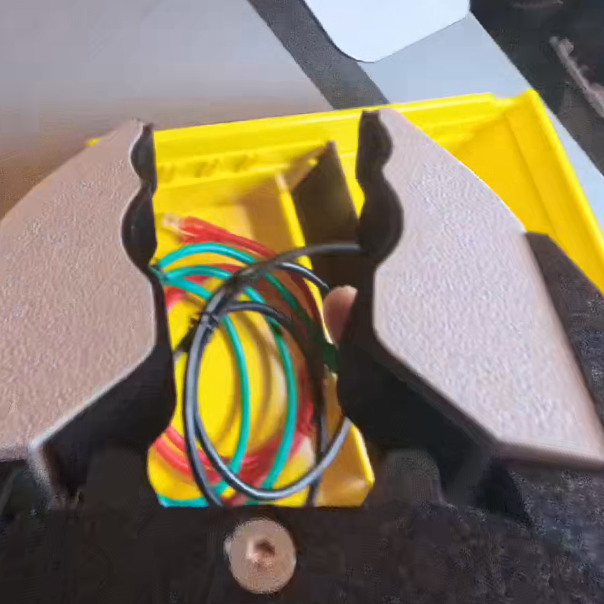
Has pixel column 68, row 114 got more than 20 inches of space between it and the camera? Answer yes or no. no
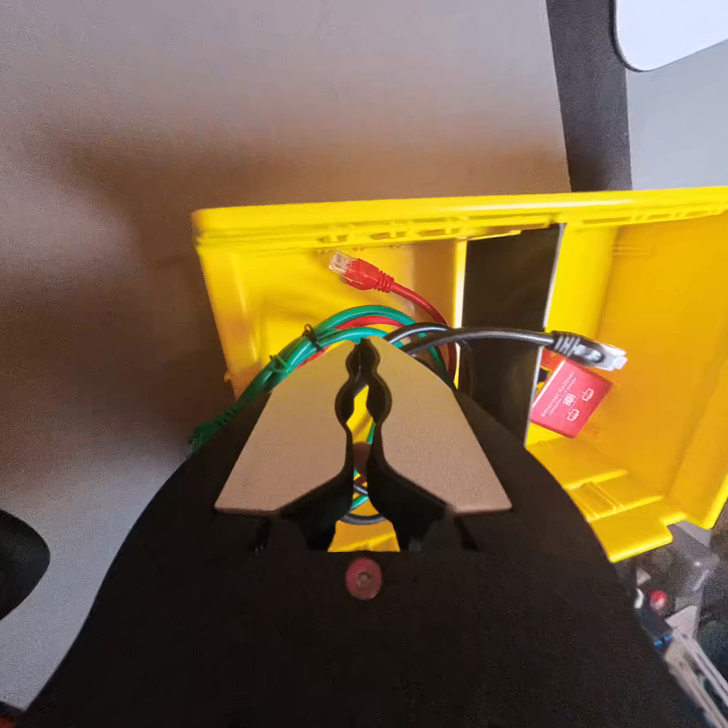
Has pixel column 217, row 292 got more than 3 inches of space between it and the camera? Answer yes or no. yes
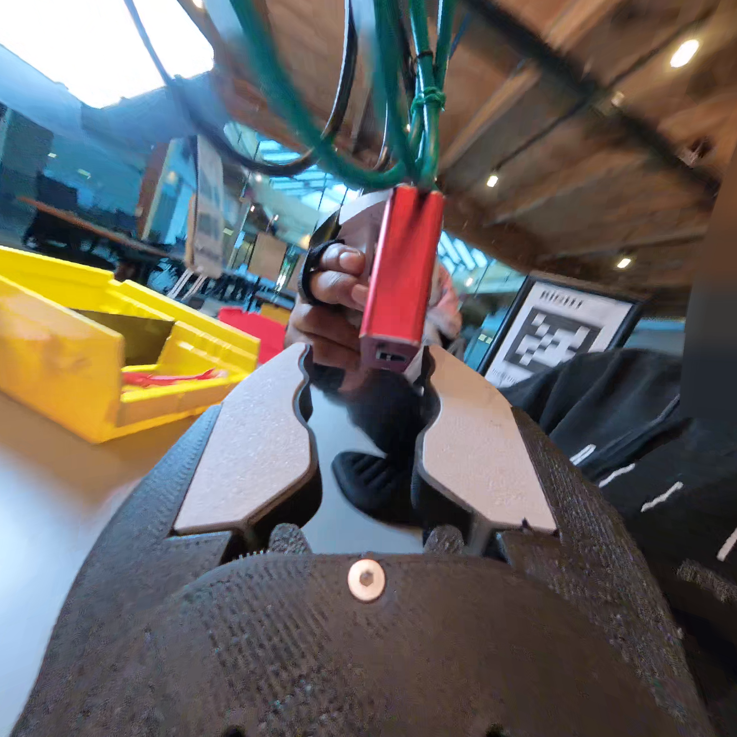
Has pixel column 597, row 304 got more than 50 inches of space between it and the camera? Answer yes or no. no
